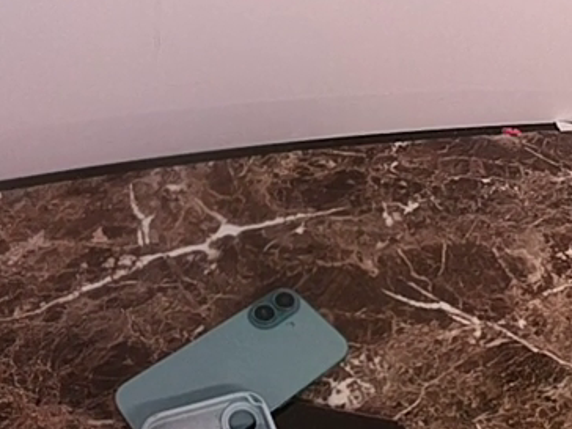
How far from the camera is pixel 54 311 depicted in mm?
364

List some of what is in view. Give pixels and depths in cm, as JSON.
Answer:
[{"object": "teal phone", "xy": [242, 354], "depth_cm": 33.7}]

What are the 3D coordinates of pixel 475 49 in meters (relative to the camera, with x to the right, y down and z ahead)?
(0.190, -0.169, 0.507)

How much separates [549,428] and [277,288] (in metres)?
0.220

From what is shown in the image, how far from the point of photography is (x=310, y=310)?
14.37 inches

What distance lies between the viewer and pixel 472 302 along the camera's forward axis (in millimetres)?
400

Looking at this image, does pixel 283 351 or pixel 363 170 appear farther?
pixel 363 170

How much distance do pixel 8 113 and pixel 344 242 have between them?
1.014ft

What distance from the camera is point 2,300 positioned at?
0.365m

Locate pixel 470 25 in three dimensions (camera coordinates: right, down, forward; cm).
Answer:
(17.8, -18.5, 48.4)

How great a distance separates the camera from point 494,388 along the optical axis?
13.72 inches

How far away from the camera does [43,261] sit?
1.290ft

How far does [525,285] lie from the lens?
417mm

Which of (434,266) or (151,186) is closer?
(434,266)

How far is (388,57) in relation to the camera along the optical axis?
489 mm

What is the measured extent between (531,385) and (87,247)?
1.163 feet

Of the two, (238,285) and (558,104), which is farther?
(558,104)

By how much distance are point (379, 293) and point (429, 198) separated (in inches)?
4.83
